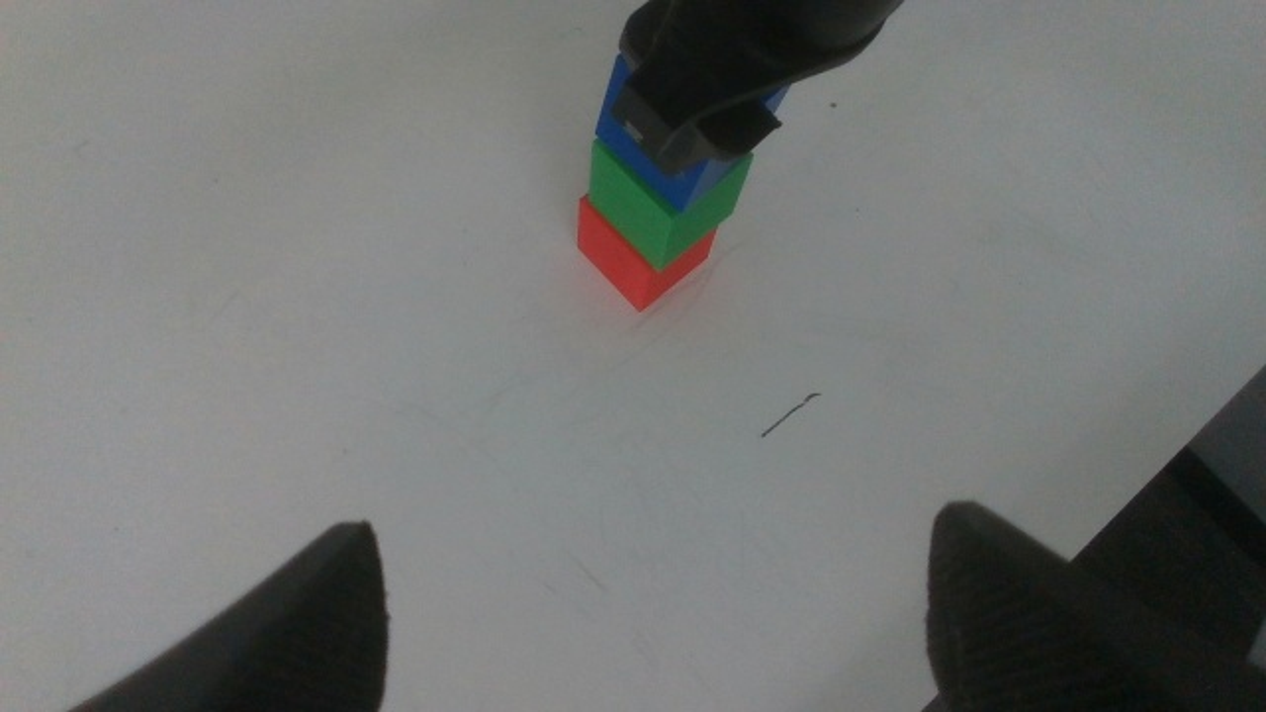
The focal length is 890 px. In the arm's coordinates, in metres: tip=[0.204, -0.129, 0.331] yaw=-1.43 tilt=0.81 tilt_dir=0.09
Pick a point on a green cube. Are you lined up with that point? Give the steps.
Green cube: pixel (649, 220)
Where the gripper would land if it went straight down: (628, 706)
Offset right in the picture: about 0.013 m
Offset up in the picture: about 0.181 m
Picture right, in the arm's axes = (cos(yaw), sin(yaw)) = (cos(-1.43), sin(-1.43)) = (0.140, -0.990)
Picture up, in the arm's axes = (-sin(yaw), cos(yaw)) = (0.990, 0.140)
Move = offset right * picture right + offset up * picture up = 0.013 * (0.140, -0.990) + 0.181 * (0.990, 0.140) = (0.181, 0.012) m
Goal = tip + move = (0.204, -0.129) + (0.181, 0.012) = (0.385, -0.117) m
Length of the move = sqrt(0.181^2 + 0.012^2) = 0.181 m
Lined up (within 0.02 m)? 0.181 >= 0.02, so no
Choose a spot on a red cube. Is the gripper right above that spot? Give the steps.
Red cube: pixel (628, 269)
Where the gripper would land if it went straight down: (628, 706)
Offset right in the picture: about 0.005 m
Offset up in the picture: about 0.191 m
Picture right, in the arm's axes = (cos(yaw), sin(yaw)) = (cos(-1.43), sin(-1.43)) = (0.140, -0.990)
Picture up, in the arm's axes = (-sin(yaw), cos(yaw)) = (0.990, 0.140)
Move = offset right * picture right + offset up * picture up = 0.005 * (0.140, -0.990) + 0.191 * (0.990, 0.140) = (0.190, 0.022) m
Goal = tip + move = (0.204, -0.129) + (0.190, 0.022) = (0.394, -0.107) m
Length of the move = sqrt(0.190^2 + 0.022^2) = 0.191 m
Lined up (within 0.02 m)? 0.191 >= 0.02, so no
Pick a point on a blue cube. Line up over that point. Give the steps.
Blue cube: pixel (645, 165)
Where the gripper would land if it went straight down: (628, 706)
Offset right in the picture: about 0.010 m
Offset up in the picture: about 0.187 m
Picture right, in the arm's axes = (cos(yaw), sin(yaw)) = (cos(-1.43), sin(-1.43)) = (0.140, -0.990)
Picture up, in the arm's axes = (-sin(yaw), cos(yaw)) = (0.990, 0.140)
Move = offset right * picture right + offset up * picture up = 0.010 * (0.140, -0.990) + 0.187 * (0.990, 0.140) = (0.187, 0.016) m
Goal = tip + move = (0.204, -0.129) + (0.187, 0.016) = (0.391, -0.113) m
Length of the move = sqrt(0.187^2 + 0.016^2) = 0.188 m
Lined up to begin with (within 0.02 m)? 0.188 >= 0.02, so no
